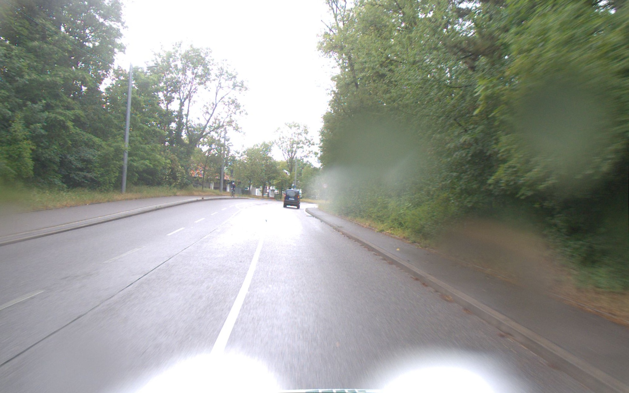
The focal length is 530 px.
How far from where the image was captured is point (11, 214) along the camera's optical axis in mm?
18776

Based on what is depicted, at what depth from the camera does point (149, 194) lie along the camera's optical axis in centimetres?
3971

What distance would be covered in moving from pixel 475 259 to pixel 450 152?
10.3ft

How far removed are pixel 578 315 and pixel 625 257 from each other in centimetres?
210

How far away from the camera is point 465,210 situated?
13408 millimetres

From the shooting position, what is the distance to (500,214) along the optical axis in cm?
1252

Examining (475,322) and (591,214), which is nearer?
(475,322)

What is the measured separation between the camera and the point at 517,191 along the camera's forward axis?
10.9 metres

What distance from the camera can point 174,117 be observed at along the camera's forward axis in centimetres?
5794

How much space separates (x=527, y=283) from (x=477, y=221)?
4.78 m

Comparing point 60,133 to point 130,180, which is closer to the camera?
point 60,133

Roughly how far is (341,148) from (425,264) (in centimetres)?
2836

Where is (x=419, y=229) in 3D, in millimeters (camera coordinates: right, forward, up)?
(3021, 16014, -1046)

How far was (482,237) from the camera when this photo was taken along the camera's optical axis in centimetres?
1296

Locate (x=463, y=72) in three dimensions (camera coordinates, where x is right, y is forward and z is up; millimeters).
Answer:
(2976, 10970, 2383)

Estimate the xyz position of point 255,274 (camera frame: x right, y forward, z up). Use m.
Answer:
(-1.17, 9.60, -1.41)

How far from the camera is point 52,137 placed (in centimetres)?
2895

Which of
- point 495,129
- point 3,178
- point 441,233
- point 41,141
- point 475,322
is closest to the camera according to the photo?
point 475,322

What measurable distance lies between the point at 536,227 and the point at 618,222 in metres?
2.66

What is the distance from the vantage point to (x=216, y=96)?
206 feet

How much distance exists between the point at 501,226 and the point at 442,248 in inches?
60.3

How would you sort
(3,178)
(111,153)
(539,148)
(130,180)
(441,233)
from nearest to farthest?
(539,148) → (441,233) → (3,178) → (111,153) → (130,180)

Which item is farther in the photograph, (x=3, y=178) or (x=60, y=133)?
(x=60, y=133)
